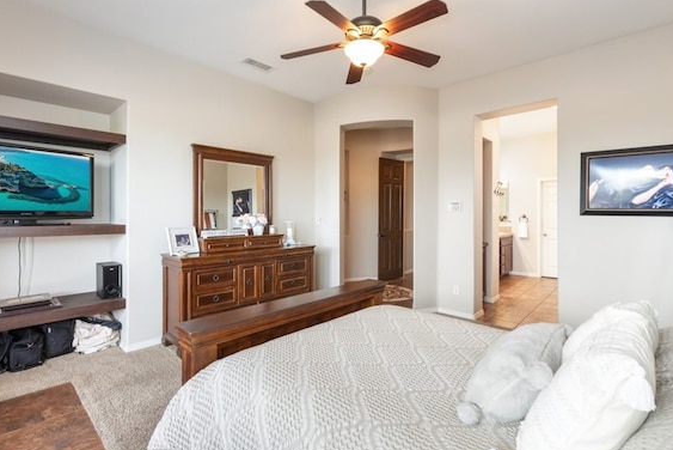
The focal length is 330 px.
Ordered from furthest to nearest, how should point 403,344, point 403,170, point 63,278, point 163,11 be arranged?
point 403,170, point 63,278, point 163,11, point 403,344

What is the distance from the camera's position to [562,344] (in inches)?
52.4

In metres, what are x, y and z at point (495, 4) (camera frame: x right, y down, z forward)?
(1.25, -1.74, 2.58)

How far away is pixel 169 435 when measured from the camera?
1.32 metres

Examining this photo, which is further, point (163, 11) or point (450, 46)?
point (450, 46)

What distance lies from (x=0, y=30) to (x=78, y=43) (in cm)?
50

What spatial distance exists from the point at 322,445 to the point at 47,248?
3.52 m

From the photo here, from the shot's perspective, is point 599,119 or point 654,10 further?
point 599,119

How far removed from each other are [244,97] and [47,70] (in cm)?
190

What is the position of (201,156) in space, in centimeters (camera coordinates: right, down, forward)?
(-150, -76, 351)

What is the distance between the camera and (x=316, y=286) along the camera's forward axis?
187 inches

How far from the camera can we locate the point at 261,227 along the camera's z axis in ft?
12.8

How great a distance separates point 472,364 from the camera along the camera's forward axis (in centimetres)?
146

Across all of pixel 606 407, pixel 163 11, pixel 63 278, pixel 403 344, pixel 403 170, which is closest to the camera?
pixel 606 407

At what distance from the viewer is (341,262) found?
4625mm

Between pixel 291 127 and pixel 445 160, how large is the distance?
2.16 meters

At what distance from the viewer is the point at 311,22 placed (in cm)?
275

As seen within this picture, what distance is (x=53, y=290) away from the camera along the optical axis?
3.10 meters

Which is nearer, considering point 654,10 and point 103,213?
point 654,10

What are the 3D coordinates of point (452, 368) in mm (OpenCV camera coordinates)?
(482, 599, 1416)

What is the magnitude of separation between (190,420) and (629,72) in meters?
4.38

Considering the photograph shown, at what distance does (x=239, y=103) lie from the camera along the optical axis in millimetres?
3915

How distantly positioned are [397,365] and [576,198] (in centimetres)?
311
